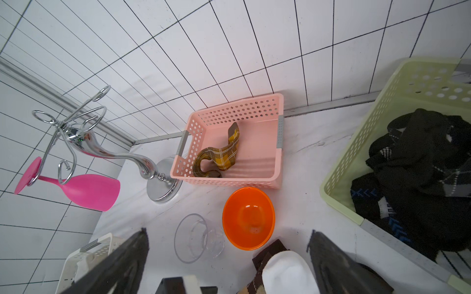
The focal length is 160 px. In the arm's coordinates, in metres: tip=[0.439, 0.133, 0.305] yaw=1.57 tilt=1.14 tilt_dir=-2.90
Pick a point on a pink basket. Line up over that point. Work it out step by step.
Pink basket: pixel (257, 113)
Where the gripper would land: (297, 262)
Gap right in the picture ≈ -0.034 m
Gap up in the picture ≈ 0.331 m
Picture right, in the arm's axes = (cos(yaw), sin(yaw)) = (cos(1.57), sin(1.57)) = (0.001, 1.000)
Picture up, in the arm's axes = (-sin(yaw), cos(yaw)) = (-1.000, 0.001)
Move = gap right × picture right + gap up × picture up = -0.034 × (0.001, 1.000) + 0.331 × (-1.000, 0.001) = (-0.331, -0.034) m
Goal = tip + move = (0.439, 0.133) + (-0.331, -0.034) = (0.108, 0.099) m
Distance to move = √((-0.331)² + (-0.034)²) = 0.333 m
Lined up already (within 0.02 m)? 0.333 ≥ 0.02, so no
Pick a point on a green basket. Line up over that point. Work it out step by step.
Green basket: pixel (419, 86)
Where the gripper would land: (297, 262)
Gap right in the picture ≈ 0.278 m
Gap up in the picture ≈ 0.256 m
Picture right, in the arm's axes = (cos(yaw), sin(yaw)) = (cos(1.57), sin(1.57)) = (0.001, 1.000)
Picture up, in the arm's axes = (-sin(yaw), cos(yaw)) = (-1.000, 0.001)
Move = gap right × picture right + gap up × picture up = 0.278 × (0.001, 1.000) + 0.256 × (-1.000, 0.001) = (-0.256, 0.278) m
Goal = tip + move = (0.439, 0.133) + (-0.256, 0.278) = (0.183, 0.411) m
Distance to move = √((-0.256)² + 0.278²) = 0.378 m
Lined up already (within 0.02 m)? 0.378 ≥ 0.02, so no
